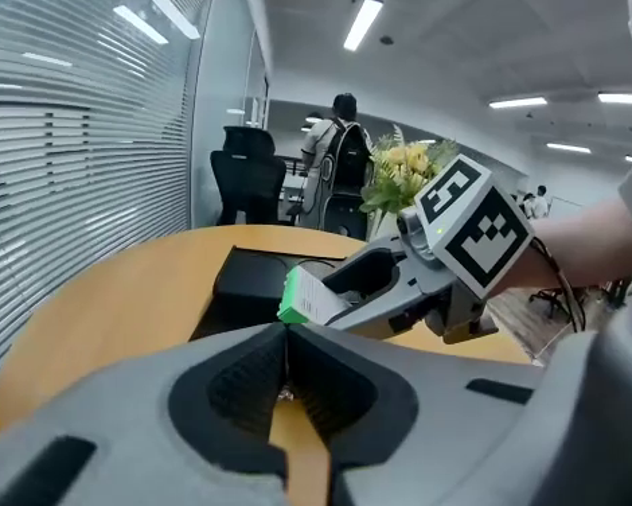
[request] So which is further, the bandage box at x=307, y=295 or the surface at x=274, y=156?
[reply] the surface at x=274, y=156
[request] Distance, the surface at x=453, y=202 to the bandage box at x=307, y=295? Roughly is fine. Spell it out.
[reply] one hundred fifty-one millimetres
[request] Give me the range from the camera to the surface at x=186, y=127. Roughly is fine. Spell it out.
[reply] seven hundred eighty-eight millimetres
